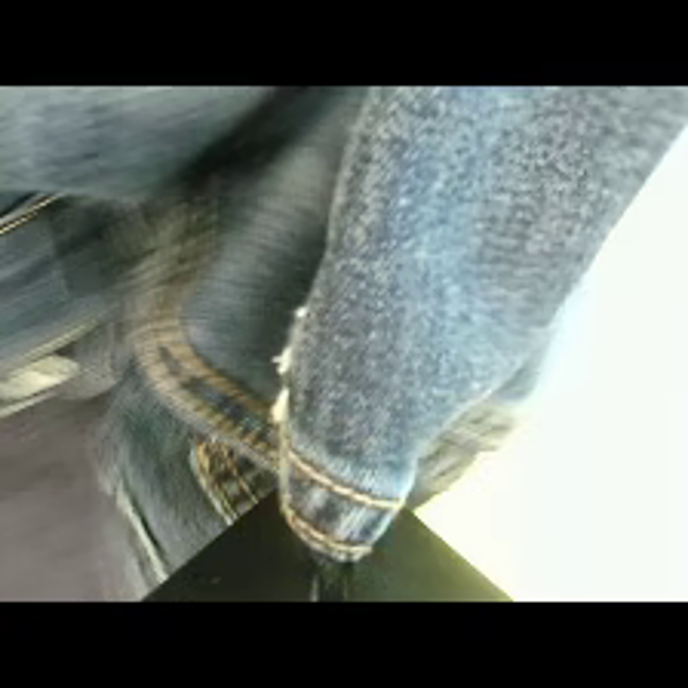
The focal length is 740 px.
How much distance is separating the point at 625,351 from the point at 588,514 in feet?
0.311

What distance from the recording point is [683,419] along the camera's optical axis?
41.2 cm

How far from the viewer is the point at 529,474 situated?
1.320 feet

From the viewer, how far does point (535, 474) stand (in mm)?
403

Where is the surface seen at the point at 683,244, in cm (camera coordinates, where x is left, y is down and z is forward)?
(-18.8, -5.8, 38.2)

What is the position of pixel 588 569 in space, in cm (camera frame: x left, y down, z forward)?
(-15.4, 12.3, 42.4)

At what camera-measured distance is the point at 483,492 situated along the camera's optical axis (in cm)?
40.2

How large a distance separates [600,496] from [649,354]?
8.4 centimetres

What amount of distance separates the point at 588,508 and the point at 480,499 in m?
0.065

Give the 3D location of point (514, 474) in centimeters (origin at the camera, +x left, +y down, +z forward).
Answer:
(-10.5, 6.4, 40.1)

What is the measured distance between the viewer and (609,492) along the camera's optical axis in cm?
41.4

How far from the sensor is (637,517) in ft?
1.382

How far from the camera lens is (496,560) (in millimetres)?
411

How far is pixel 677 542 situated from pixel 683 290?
149 millimetres

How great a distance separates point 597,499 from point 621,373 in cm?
7.3

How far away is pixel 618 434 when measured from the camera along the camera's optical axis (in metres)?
0.407

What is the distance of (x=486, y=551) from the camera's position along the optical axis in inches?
16.03
